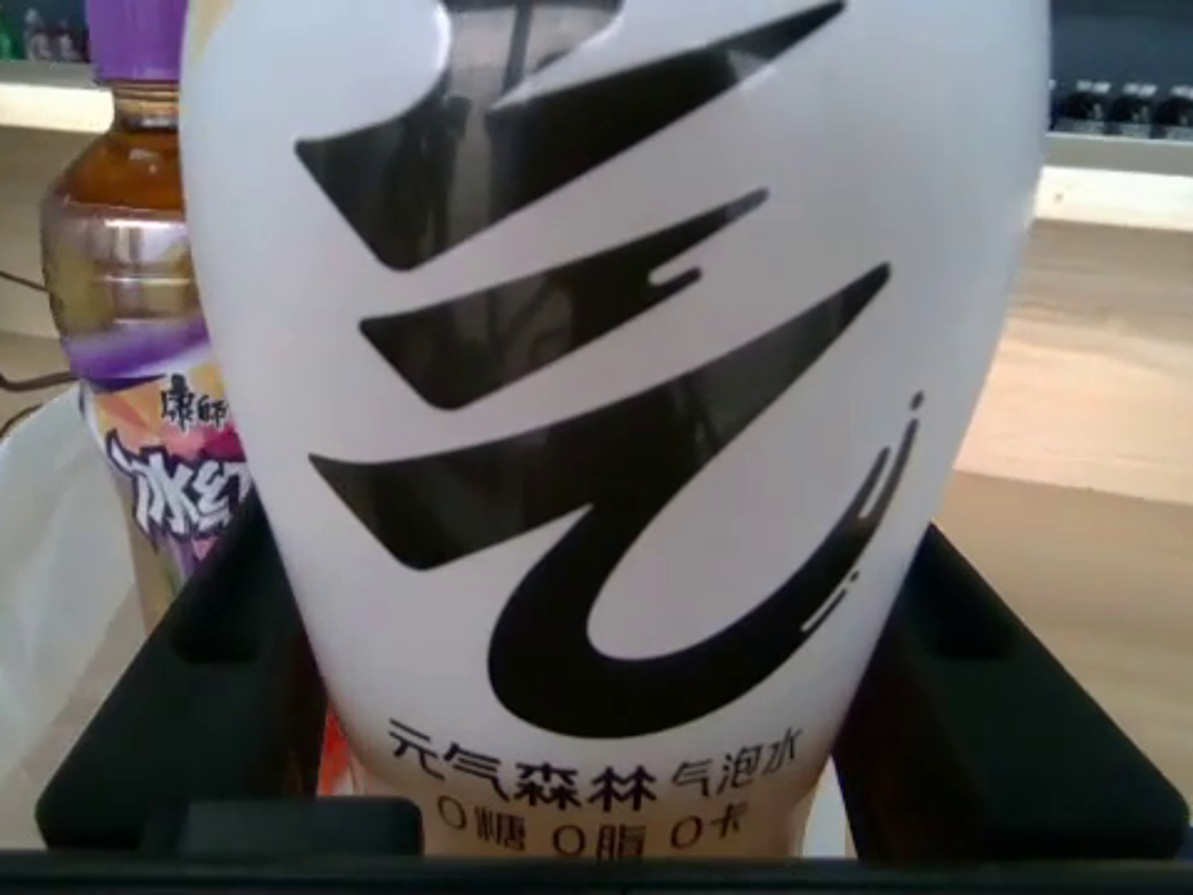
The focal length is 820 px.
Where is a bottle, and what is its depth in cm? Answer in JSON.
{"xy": [602, 384], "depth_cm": 5.5}
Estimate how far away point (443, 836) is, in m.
0.084
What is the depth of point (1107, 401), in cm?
41.1
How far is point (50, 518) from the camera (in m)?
0.216
